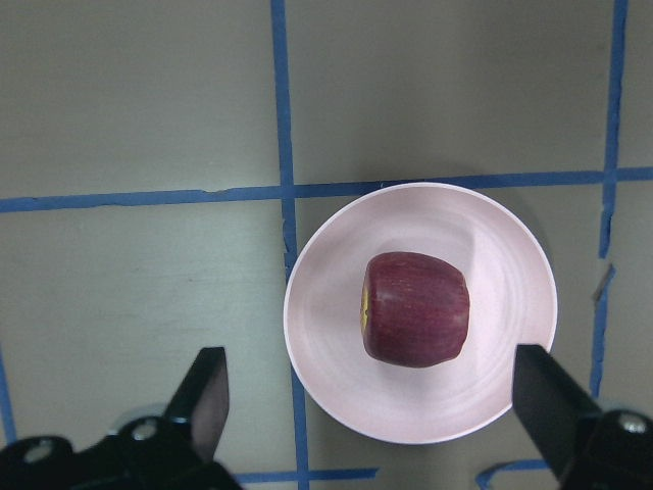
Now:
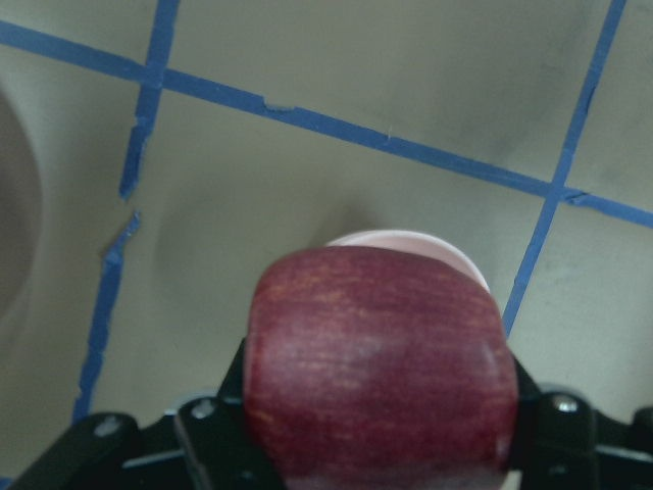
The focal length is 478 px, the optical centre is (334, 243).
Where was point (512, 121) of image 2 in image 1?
out of view
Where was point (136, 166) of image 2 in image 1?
[608, 236]
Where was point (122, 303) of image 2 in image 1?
[610, 327]
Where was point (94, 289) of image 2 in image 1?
[591, 322]
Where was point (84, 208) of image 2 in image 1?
[579, 272]
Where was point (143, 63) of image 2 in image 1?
[604, 171]
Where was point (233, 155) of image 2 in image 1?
out of view
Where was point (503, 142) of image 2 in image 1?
out of view
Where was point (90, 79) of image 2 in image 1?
[574, 191]
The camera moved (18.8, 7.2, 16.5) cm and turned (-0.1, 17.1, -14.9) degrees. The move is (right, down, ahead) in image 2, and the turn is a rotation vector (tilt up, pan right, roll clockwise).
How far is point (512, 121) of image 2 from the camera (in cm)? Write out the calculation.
Match in image 1: out of view, so can't triangulate
Estimated depth ~ 28.5 cm
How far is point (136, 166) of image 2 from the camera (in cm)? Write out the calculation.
Match in image 1: (608, 236)
Lens distortion: small
Without the rotation = (608, 236) rotated by (0.1, -17.1, 14.9) degrees = (437, 282)
Disparity in x = 437 - 136 = 301 px
Pixels from centre = 437 - 334 = 103 px
Depth = (focal length * move right - pixels from centre * move ahead) / disparity = (478 * 18.8 - 103 * 16.5) / 301 = (8986.4 - 1699.5) / 301 = 7286.9 / 301 = 24.2 cm
